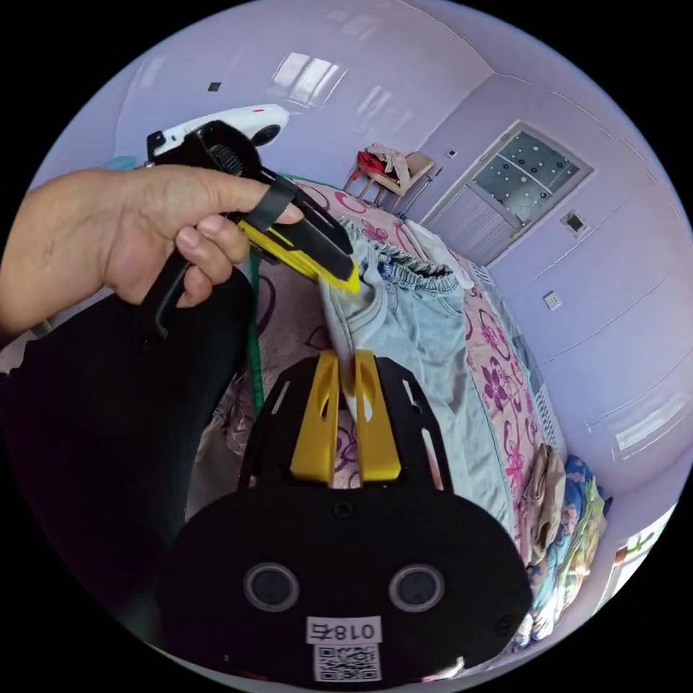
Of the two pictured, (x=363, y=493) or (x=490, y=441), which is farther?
(x=490, y=441)

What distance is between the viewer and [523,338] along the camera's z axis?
115.0 cm

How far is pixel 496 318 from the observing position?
0.945 metres

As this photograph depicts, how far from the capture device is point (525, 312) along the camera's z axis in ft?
3.892

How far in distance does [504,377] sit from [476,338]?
20.9 centimetres

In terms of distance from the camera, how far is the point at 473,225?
1.420m

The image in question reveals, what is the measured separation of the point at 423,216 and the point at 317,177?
1.245m

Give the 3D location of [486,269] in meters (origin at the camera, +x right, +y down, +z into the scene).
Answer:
(1.109, -0.686, 1.340)

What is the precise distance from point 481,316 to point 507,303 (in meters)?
0.806

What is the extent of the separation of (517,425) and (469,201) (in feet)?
6.372

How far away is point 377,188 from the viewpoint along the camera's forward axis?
1.877 metres

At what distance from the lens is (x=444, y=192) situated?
1523 millimetres

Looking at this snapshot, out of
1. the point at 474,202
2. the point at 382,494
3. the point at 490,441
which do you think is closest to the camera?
the point at 382,494

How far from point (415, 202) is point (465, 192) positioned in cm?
58.5

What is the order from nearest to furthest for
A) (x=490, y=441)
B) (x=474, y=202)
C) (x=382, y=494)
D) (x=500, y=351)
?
(x=382, y=494)
(x=490, y=441)
(x=500, y=351)
(x=474, y=202)

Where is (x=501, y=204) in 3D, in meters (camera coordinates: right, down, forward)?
(1.300, -1.278, 1.149)

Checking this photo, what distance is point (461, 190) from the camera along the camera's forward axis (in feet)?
4.618

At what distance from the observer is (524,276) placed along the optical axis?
1.148 meters

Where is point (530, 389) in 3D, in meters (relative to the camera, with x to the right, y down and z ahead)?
(0.979, 0.190, 0.826)

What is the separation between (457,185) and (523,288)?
1206 mm

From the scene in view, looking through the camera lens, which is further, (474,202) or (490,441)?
(474,202)

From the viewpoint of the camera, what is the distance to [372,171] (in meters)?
1.540
